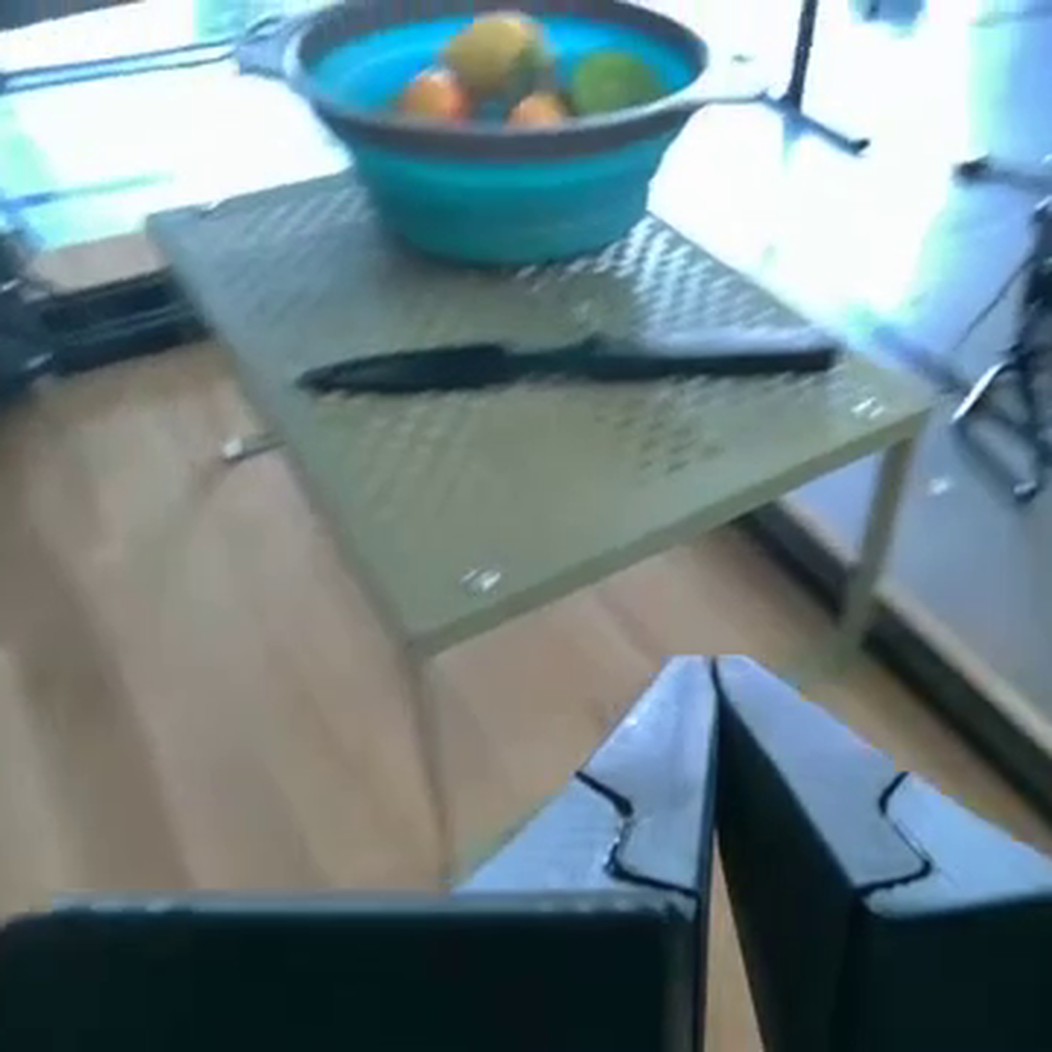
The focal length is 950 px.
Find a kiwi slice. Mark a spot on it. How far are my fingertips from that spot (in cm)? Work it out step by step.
Where the fingertips would meet: pixel (724, 685), depth ≈ 10.9 cm
Kiwi slice: pixel (609, 77), depth ≈ 46.2 cm
Ahead = object depth − fingertip depth = 46.2 − 10.9 = 35.3 cm
Right of the fingertips ≈ -2.2 cm
Down from the fingertips ≈ -23.8 cm
Total distance = √(ahead² + right² + down²) = √(35.3² + (-2.2)² + (-23.8)²) = 42.6 cm
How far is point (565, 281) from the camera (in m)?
0.434
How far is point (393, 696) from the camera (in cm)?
44.9
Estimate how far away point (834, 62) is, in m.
3.742
